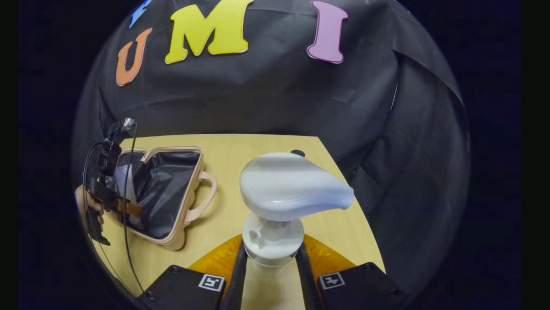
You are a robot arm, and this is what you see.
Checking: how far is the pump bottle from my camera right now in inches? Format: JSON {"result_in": 3.1}
